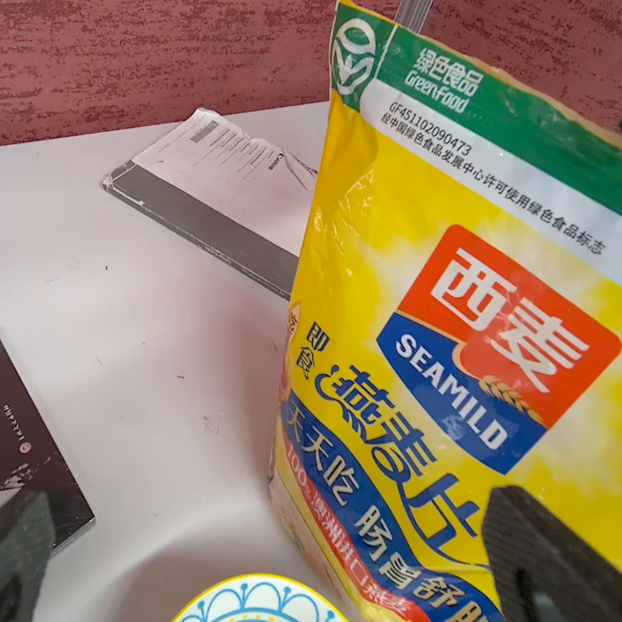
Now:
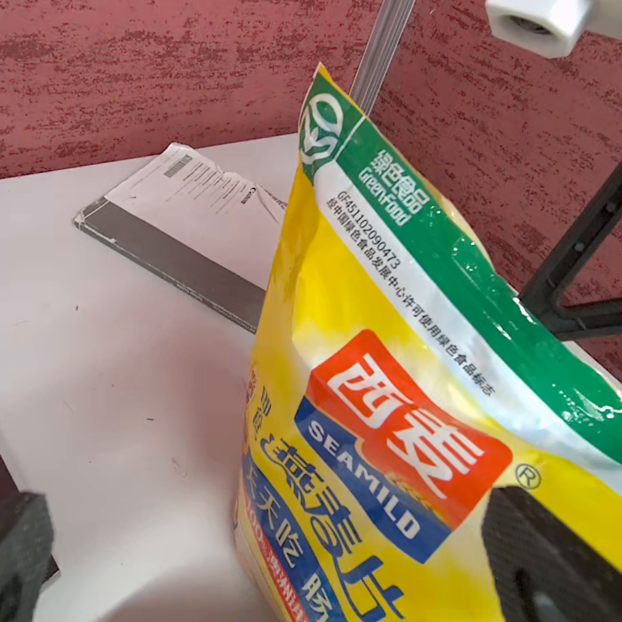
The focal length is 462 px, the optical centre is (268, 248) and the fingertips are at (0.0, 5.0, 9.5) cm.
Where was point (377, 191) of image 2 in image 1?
[428, 88]
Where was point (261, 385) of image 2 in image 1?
[306, 323]
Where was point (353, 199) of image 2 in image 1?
[406, 106]
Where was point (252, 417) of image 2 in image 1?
[296, 359]
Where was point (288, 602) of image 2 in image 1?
[335, 543]
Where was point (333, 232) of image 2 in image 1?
[394, 144]
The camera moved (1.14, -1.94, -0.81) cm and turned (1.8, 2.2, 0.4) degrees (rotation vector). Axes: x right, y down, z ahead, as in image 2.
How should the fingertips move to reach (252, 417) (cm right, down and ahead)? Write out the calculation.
Match in image 1: (296, 359)
Lens distortion: small, but non-square pixels can throw off triangulation
Depth by eye ≈ 21.8 cm
Right of the camera ≈ -0.7 cm
Down from the camera ≈ 7.5 cm
From the fingertips = (right, down, depth) - fingertips = (-0.7, 7.5, 21.8) - (0.0, 5.0, 9.5) = (-0.7, 2.5, 12.3) cm
Would the fingertips close on that exact spot? no
